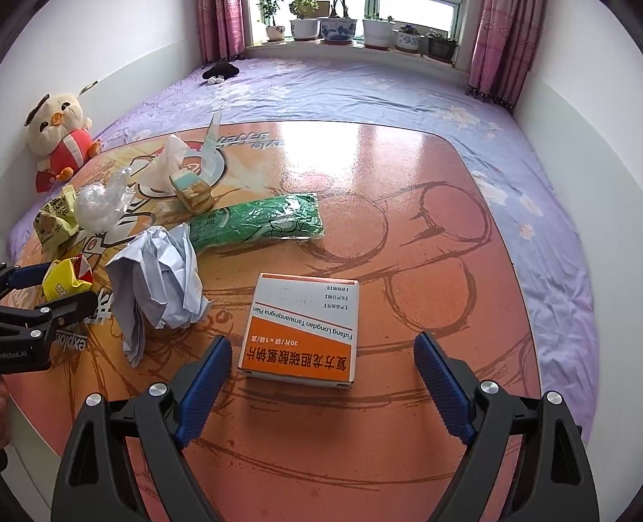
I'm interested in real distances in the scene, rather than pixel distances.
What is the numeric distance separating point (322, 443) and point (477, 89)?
5.276 ft

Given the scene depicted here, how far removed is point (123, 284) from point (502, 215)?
0.705m

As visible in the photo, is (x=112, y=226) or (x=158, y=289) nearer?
(x=158, y=289)

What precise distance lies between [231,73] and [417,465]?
171.1 cm

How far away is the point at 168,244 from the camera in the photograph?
4.48 inches

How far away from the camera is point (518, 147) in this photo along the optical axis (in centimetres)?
74.9

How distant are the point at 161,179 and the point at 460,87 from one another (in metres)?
1.626

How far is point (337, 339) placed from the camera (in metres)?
0.104

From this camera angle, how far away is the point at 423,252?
0.153 meters

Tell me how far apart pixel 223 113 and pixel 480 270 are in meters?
1.067

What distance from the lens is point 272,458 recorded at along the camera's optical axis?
0.086 meters

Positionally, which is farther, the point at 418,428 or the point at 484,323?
the point at 484,323

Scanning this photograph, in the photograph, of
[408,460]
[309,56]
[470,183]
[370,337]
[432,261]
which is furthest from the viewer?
[309,56]

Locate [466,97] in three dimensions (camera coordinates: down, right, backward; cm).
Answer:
(-90.1, 78.2, -101.8)

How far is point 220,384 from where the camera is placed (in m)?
0.096

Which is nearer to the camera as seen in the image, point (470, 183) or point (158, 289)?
point (158, 289)

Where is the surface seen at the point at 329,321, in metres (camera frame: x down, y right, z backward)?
(0.026, 0.004, -0.109)

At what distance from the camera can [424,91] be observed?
1.025m

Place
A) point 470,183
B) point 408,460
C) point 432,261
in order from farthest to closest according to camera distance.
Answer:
point 470,183, point 432,261, point 408,460

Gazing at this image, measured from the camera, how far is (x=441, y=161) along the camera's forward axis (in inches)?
8.74

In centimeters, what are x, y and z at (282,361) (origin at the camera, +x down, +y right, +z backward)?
(4.1, -1.6, -9.8)

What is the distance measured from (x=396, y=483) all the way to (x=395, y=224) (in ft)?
0.503

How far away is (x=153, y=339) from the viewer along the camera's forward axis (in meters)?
0.118
